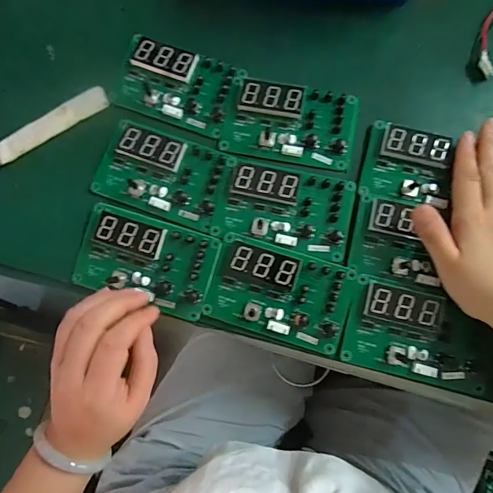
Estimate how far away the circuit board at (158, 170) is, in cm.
35.5
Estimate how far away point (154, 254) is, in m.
0.338
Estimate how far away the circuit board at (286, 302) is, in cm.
33.6
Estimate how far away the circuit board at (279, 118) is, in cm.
36.3
